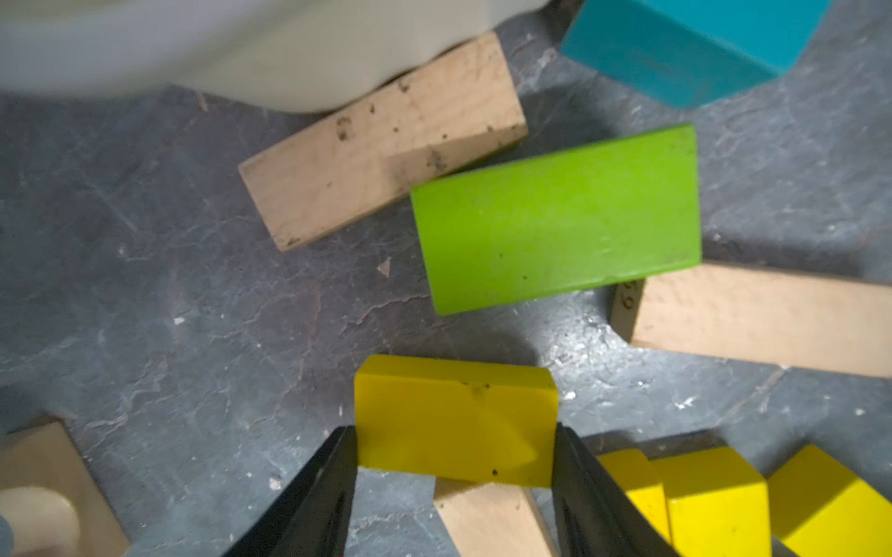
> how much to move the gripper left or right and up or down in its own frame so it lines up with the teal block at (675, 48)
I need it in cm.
To center the teal block at (675, 48) on the tool axis, the gripper moves 4.7 cm to the right and 9.8 cm up.
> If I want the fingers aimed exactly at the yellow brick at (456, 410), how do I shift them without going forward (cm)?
Adjust 0.2 cm to the right and 1.6 cm up.
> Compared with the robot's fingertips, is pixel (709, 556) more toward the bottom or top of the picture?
Pixel (709, 556) is closer to the bottom edge than the robot's fingertips.
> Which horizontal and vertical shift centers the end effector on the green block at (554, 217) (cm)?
Shift 2.2 cm to the right and 6.7 cm up.
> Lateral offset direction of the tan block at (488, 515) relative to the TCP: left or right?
Pretty sure it's right.
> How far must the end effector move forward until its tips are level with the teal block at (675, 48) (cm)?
It's 1.6 cm.
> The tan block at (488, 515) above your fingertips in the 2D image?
No.
